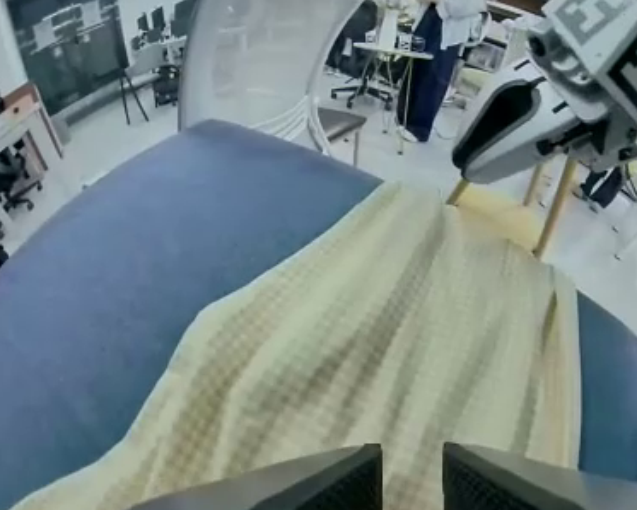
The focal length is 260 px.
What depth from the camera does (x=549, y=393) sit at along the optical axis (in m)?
0.094

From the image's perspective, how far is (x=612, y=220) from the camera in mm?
1309

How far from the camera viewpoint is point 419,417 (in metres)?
0.101

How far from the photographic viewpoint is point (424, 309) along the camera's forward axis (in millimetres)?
143

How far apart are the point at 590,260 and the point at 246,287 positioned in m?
1.872

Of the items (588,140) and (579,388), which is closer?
(579,388)

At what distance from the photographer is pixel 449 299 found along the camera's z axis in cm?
14.5

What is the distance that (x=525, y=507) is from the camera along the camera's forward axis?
0.031 meters

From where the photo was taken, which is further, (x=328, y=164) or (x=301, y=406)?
(x=328, y=164)

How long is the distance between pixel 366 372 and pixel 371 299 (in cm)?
4.5

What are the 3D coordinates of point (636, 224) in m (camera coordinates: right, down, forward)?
(2.820, -0.535, 1.273)

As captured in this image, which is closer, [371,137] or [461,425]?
[461,425]

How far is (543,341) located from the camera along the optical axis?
116 mm

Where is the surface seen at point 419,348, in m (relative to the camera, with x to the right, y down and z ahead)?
(0.053, 0.051, 0.126)

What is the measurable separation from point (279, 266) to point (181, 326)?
0.073 meters

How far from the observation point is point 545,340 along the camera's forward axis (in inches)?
4.58

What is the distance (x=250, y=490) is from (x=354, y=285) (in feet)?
0.395

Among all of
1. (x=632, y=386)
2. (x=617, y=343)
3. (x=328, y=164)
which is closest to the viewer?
(x=632, y=386)

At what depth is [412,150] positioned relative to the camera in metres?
1.839

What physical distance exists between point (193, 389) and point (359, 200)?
0.187 meters

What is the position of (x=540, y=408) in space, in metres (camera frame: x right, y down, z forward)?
(0.120, 0.083, 0.089)

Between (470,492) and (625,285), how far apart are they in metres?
1.982

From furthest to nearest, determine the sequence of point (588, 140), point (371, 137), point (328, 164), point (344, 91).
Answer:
1. point (344, 91)
2. point (371, 137)
3. point (328, 164)
4. point (588, 140)
